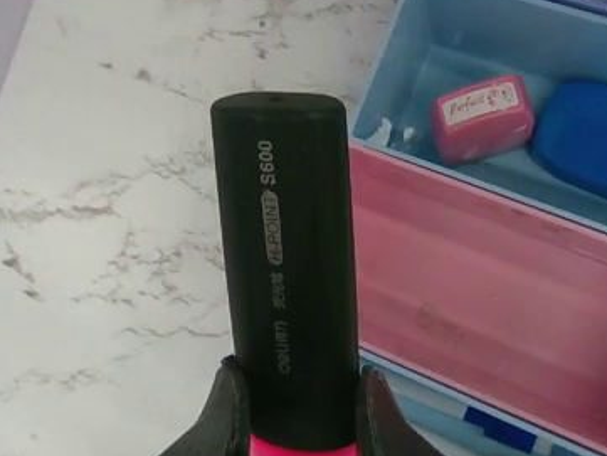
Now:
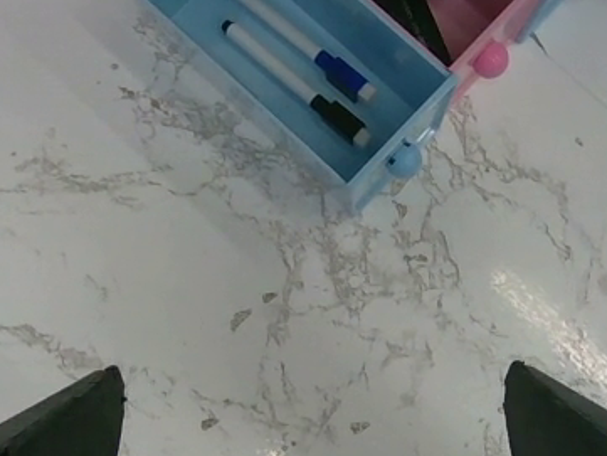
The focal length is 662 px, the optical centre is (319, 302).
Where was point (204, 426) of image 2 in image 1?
out of view
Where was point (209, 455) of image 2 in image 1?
out of view
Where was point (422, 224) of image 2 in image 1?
out of view
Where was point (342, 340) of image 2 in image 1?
out of view
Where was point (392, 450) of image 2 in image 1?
out of view
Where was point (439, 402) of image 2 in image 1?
out of view
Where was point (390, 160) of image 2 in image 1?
out of view
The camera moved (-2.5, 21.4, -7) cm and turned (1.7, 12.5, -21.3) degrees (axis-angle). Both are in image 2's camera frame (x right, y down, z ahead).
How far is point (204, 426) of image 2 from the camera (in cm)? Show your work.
Match in image 1: out of view, so can't triangulate
Estimated depth ≈ 37.6 cm
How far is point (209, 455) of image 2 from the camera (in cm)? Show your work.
Match in image 1: out of view, so can't triangulate
Estimated depth ≈ 37.4 cm
